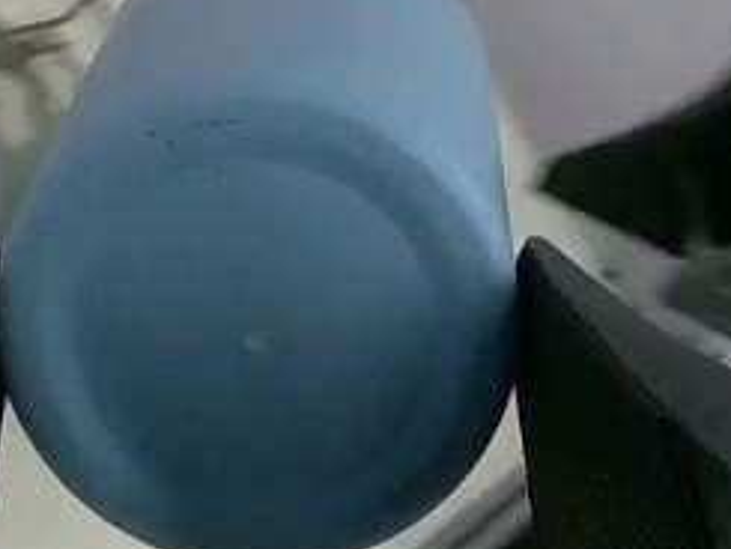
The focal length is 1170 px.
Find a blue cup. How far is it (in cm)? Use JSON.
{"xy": [261, 273], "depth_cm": 12.9}
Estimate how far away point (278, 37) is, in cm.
13.4
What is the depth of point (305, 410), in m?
0.13
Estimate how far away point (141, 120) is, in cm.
12.6
